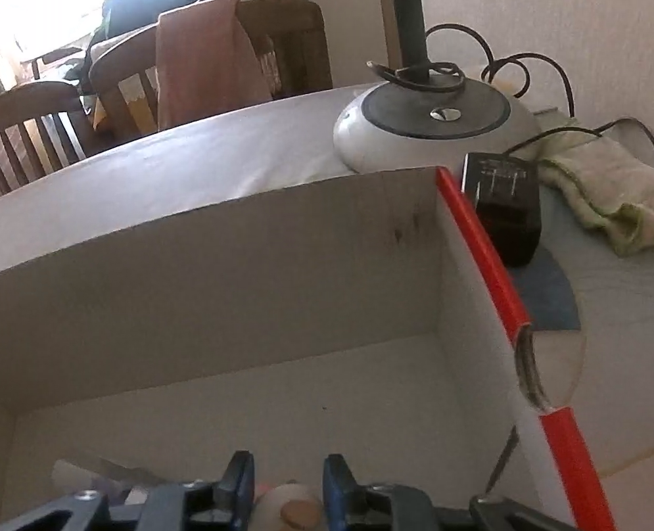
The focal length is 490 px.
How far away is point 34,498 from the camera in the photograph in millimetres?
217

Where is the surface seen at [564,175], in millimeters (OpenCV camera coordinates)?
(175, -73, 331)

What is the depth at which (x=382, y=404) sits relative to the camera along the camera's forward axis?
0.236 meters

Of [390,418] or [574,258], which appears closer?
[390,418]

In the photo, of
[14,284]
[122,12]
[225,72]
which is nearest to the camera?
[14,284]

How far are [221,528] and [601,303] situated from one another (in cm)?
26.4

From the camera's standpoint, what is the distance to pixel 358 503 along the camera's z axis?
0.093 metres

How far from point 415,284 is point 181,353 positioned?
0.411ft

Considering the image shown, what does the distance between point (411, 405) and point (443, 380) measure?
2.2 centimetres

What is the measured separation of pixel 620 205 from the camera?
29.8cm

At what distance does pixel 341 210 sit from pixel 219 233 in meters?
0.052

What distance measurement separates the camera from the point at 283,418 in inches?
9.39

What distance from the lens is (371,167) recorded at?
374 mm

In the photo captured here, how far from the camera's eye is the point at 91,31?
8.864ft

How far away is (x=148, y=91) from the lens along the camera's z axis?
89.2 cm

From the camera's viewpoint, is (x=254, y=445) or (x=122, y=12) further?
(x=122, y=12)

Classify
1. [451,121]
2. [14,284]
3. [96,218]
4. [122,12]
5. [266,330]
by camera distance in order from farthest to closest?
1. [122,12]
2. [96,218]
3. [451,121]
4. [266,330]
5. [14,284]

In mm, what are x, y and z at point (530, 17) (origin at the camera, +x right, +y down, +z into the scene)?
(253, -319, 520)

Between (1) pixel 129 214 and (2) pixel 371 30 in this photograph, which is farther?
(2) pixel 371 30

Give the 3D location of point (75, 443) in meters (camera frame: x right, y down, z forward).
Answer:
(-0.145, 0.098, 0.241)

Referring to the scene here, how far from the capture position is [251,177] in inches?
16.06

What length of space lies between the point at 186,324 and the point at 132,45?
2.601 ft

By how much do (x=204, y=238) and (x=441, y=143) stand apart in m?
0.217
